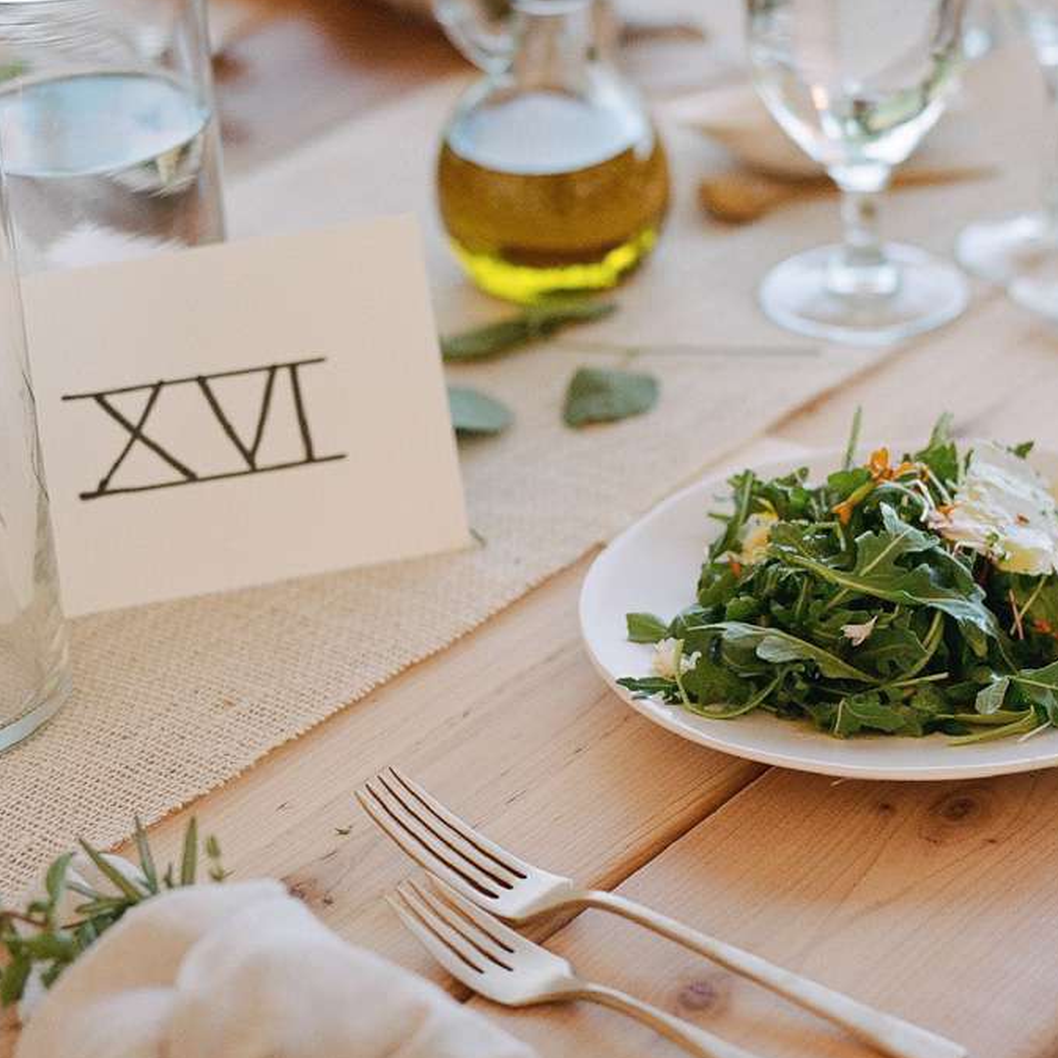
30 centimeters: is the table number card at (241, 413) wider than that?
no
